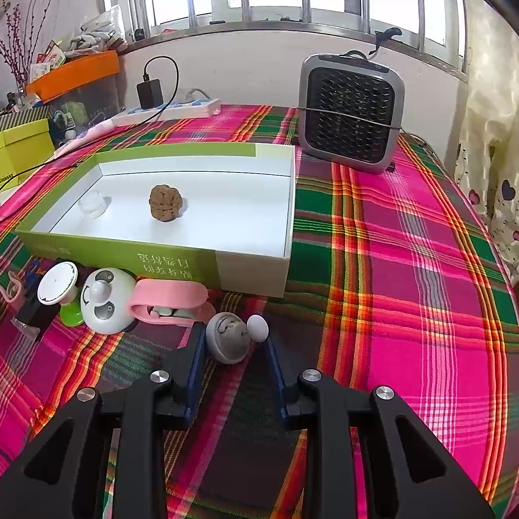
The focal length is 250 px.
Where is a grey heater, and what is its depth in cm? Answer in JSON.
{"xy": [351, 114], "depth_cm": 19.6}
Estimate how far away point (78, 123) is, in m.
0.471
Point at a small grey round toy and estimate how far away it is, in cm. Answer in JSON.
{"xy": [228, 337], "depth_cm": 10.9}
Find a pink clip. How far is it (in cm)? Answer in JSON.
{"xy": [170, 302], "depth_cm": 12.4}
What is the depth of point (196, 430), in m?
0.100
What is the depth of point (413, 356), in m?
0.110
